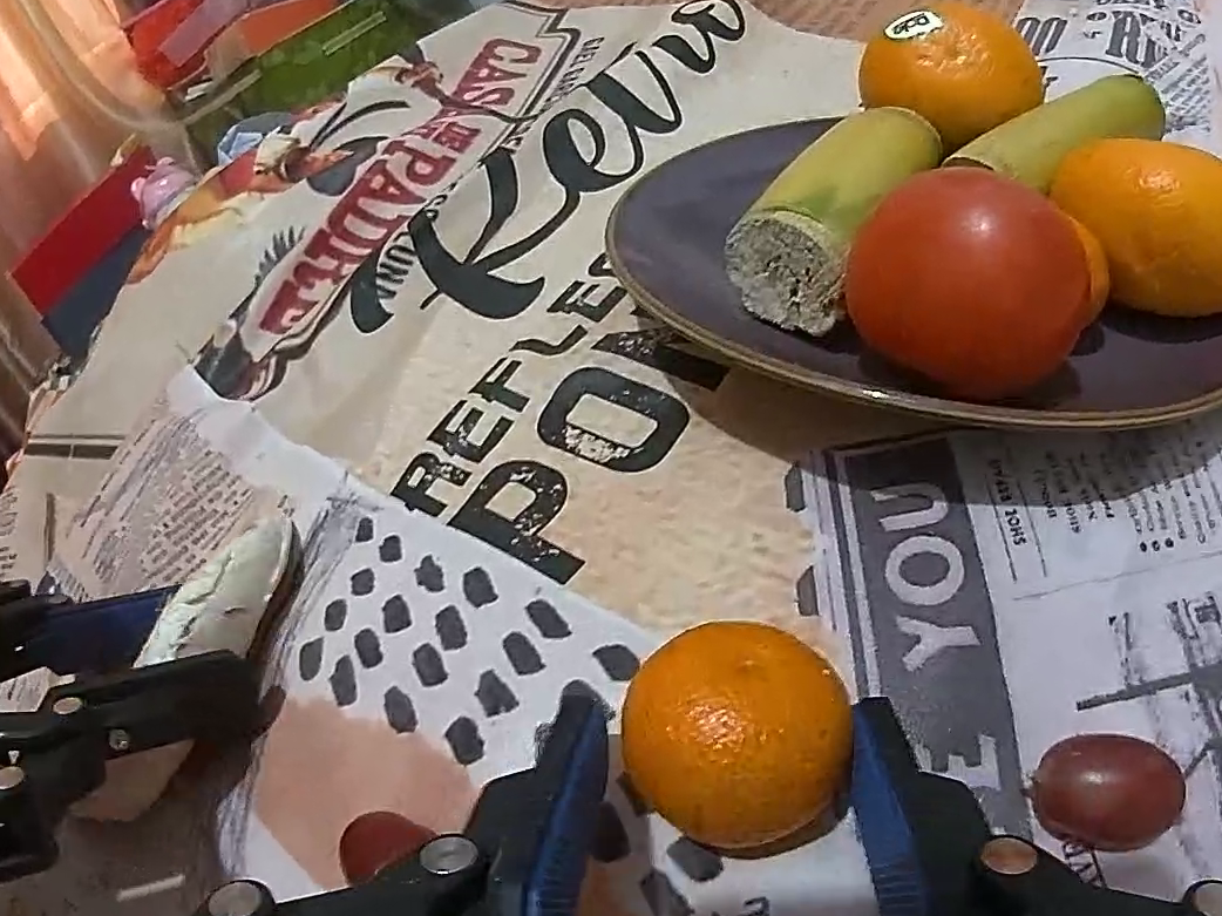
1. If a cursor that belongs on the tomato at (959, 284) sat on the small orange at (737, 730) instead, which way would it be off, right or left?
left
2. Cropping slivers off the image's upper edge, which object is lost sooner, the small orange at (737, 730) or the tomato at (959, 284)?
the tomato
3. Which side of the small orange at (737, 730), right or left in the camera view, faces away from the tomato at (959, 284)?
left
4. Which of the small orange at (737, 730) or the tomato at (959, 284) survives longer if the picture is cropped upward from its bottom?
the tomato
